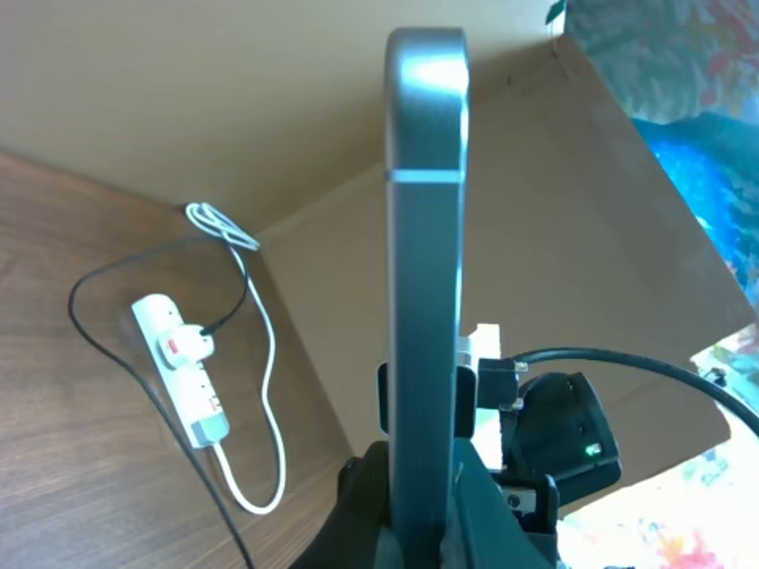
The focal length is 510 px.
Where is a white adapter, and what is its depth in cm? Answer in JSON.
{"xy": [179, 346], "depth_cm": 61.2}
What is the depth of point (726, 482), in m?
2.178
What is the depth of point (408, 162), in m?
0.059
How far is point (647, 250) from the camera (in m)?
0.916
